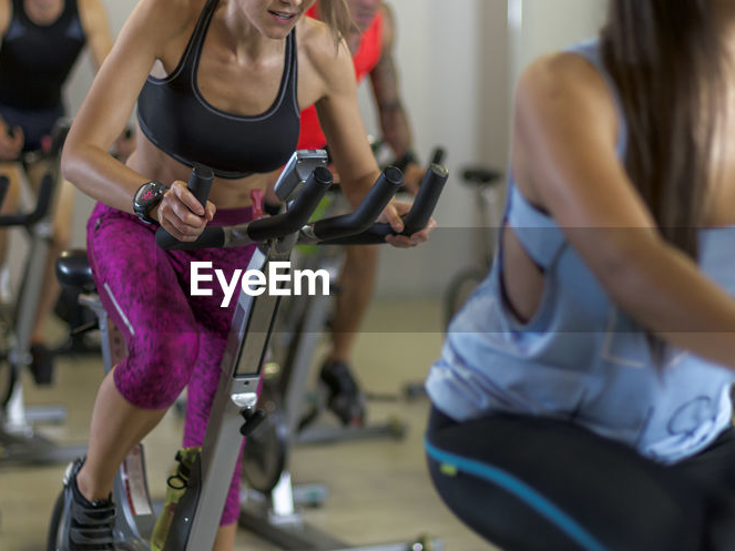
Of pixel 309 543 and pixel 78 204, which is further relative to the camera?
pixel 78 204

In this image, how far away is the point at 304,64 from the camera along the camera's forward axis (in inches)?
101

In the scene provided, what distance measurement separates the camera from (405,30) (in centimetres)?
766

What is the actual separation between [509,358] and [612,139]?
0.25 meters

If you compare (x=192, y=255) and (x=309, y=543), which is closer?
(x=192, y=255)

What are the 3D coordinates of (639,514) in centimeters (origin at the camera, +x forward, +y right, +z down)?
(127, 24, 21)

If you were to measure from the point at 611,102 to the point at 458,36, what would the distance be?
654 cm

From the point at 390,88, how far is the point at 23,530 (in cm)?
202

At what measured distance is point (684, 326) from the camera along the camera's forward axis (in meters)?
1.27

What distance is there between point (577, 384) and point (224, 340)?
3.96 ft

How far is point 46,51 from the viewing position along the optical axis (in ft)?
15.3

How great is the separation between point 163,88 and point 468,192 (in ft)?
17.7

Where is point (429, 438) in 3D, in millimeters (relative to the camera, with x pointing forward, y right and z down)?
(1517, 66, 173)

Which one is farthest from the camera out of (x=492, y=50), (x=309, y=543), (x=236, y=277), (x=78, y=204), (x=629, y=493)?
(x=492, y=50)

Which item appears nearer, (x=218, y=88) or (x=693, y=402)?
(x=693, y=402)

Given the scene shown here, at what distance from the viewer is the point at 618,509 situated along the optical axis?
1.29m

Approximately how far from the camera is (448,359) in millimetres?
1533

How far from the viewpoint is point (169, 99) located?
97.8 inches

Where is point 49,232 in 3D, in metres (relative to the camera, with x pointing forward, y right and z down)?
(4.74, -1.06, -0.14)

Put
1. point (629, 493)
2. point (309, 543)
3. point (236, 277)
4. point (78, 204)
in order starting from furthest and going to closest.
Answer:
point (78, 204) → point (309, 543) → point (236, 277) → point (629, 493)

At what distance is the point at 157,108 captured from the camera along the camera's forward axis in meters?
2.50

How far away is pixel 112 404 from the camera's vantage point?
239 centimetres

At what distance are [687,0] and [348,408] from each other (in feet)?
11.3
